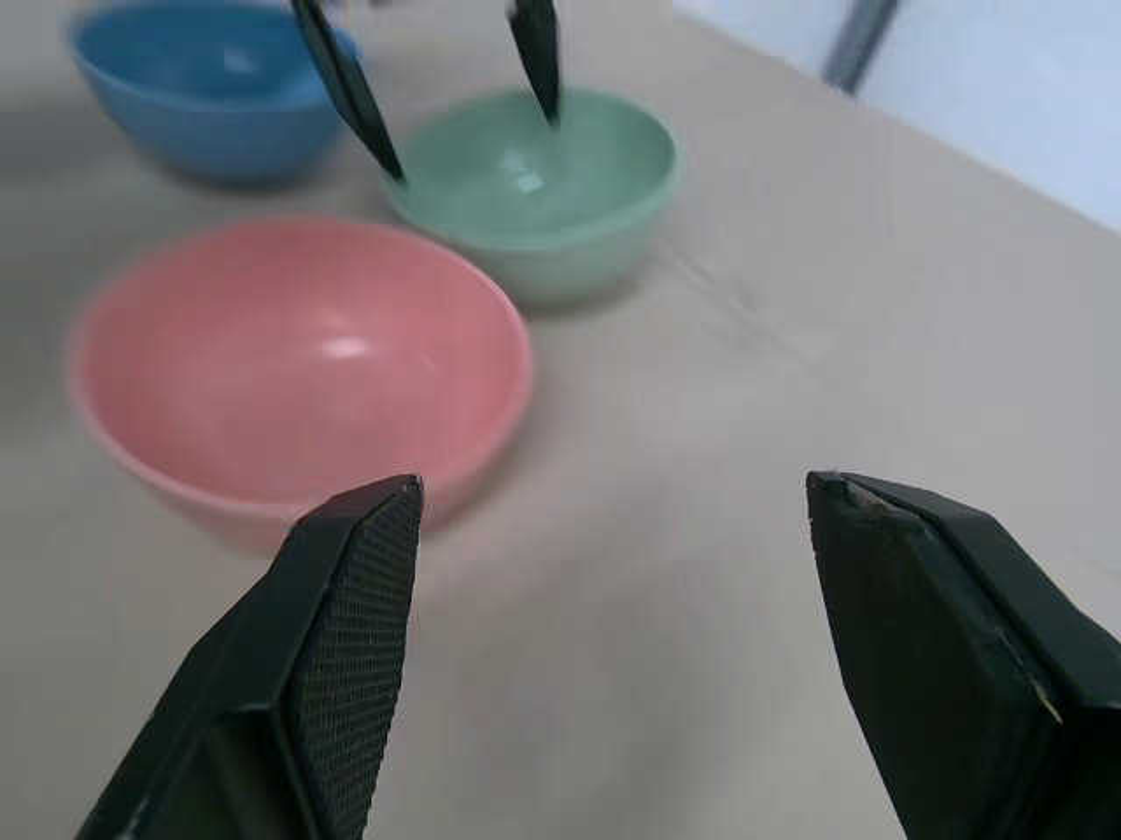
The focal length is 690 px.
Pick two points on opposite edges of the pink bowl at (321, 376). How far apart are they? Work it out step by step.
True span ≈ 13.5 cm
Endpoints: (84, 419), (529, 340)
Apparent span = sqrt((529 - 84)^2 + (419 - 340)^2) = 452 px
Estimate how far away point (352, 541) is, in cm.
7.4
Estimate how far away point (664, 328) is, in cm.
34.7
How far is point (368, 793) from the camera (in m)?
0.075
